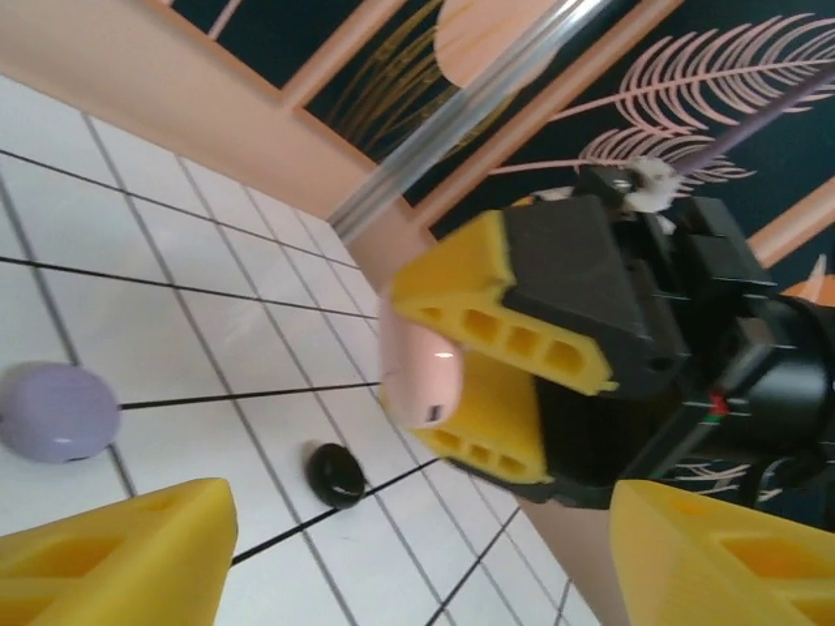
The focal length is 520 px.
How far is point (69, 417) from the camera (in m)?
0.23
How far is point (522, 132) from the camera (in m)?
0.78
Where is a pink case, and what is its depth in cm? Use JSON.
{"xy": [418, 372], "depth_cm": 14.9}
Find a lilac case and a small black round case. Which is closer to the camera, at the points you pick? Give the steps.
Lilac case: pixel (59, 411), depth: about 22.8 cm
Small black round case: pixel (337, 474), depth: about 36.2 cm
Compare the depths: 22.8 < 36.2
Closer: lilac case
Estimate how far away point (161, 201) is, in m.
0.45
